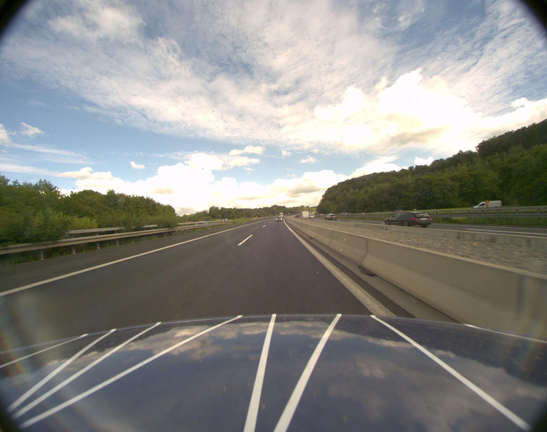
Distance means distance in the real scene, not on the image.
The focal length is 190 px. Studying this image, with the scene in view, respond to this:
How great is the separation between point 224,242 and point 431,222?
15434mm

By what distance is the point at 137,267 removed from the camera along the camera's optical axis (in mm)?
6745

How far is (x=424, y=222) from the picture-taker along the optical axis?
15.5 m

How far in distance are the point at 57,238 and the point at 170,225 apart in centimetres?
911

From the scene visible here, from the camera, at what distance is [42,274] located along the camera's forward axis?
6.23 metres

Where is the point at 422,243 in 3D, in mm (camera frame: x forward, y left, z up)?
(5884, -4525, -784)

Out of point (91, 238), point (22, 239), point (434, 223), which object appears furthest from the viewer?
point (434, 223)

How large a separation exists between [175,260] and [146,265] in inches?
39.3

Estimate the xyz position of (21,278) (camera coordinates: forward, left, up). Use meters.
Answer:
(5.87, 7.72, -1.84)

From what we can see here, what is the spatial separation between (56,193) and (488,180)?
5102 inches

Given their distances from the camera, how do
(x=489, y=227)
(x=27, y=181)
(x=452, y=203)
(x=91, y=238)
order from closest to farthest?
(x=91, y=238)
(x=489, y=227)
(x=27, y=181)
(x=452, y=203)

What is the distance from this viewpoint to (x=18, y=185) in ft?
113

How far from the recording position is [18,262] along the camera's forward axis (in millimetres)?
8019

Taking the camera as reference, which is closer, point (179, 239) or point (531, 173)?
point (179, 239)

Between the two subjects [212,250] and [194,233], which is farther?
[194,233]

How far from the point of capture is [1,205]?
28035 millimetres

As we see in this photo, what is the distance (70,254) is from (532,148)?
241 ft

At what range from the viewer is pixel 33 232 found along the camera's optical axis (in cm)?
760

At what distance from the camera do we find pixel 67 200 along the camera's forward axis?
35.8 meters

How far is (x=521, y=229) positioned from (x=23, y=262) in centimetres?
2998

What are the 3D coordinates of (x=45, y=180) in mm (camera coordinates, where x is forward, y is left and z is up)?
(35916, 42910, 6975)

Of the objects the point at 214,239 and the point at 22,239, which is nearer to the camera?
the point at 22,239

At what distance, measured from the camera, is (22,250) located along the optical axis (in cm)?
769
